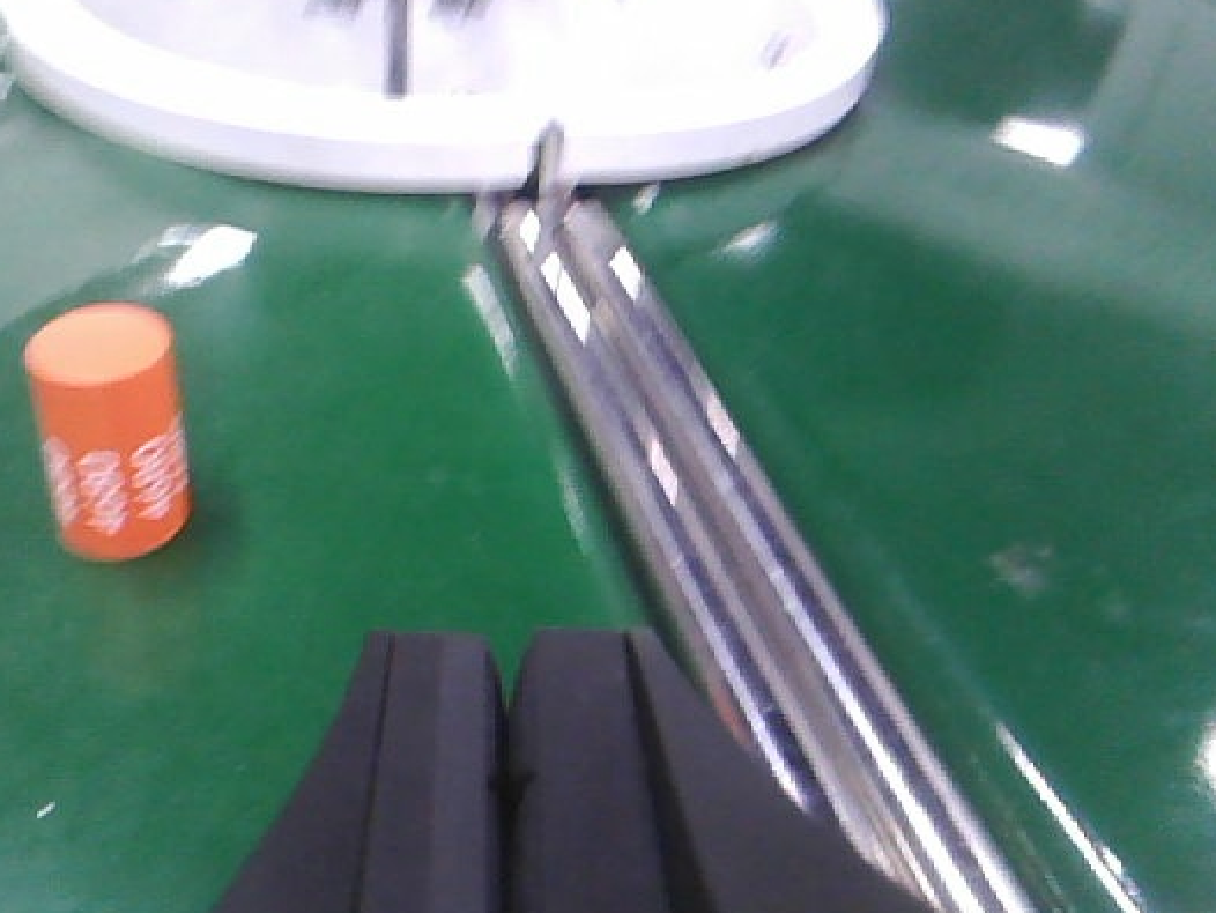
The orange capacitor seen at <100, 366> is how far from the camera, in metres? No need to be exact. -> approximately 0.37 m
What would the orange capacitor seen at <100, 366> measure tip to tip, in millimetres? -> approximately 90 mm
